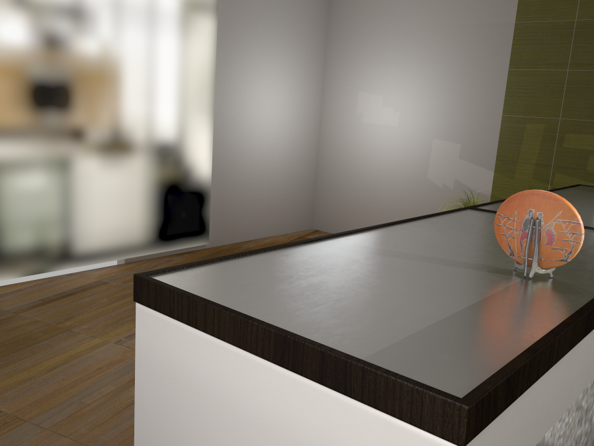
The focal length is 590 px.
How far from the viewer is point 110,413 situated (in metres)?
2.71

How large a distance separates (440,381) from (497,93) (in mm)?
5323

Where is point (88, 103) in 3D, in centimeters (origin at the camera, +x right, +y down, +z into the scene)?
(-165, -94, 460)

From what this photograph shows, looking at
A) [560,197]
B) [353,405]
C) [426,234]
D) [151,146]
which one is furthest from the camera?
[151,146]

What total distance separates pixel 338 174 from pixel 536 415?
19.6 feet

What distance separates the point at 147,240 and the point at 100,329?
1697 mm

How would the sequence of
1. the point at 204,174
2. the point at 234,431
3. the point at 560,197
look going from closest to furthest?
the point at 234,431 → the point at 560,197 → the point at 204,174

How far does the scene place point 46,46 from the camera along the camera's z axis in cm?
427

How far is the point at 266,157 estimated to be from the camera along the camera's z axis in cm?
634

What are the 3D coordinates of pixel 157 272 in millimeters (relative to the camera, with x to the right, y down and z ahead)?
(-267, 94, 1116)

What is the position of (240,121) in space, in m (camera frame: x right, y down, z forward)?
(-0.57, -1.03, 5.94)

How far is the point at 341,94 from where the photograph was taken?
672 cm

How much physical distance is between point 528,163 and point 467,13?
5.09 ft

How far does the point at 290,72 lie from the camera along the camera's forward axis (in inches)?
251

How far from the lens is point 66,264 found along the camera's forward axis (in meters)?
4.70

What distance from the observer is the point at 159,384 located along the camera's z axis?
1.08m

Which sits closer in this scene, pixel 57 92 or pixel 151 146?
pixel 57 92

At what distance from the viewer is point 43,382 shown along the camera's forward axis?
2956mm

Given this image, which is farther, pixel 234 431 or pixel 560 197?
pixel 560 197

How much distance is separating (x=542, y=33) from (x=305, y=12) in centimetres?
244

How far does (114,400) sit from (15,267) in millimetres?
2051

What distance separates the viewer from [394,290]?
1126mm
